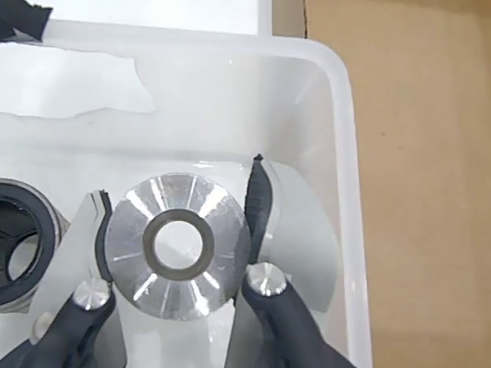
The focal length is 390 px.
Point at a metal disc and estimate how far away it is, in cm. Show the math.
Pixel: (206, 278)
Opposite edges: (156, 318), (195, 174)
Apparent size = √((195 − 156)² + (318 − 174)²) = 149 px
Real size ≈ 4.2 cm
Depth = focal length × real size / apparent size = 390 × 4.2 / 149 = 11.0 cm
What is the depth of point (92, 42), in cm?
14.8
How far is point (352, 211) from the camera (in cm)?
13.6
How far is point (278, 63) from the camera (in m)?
0.154
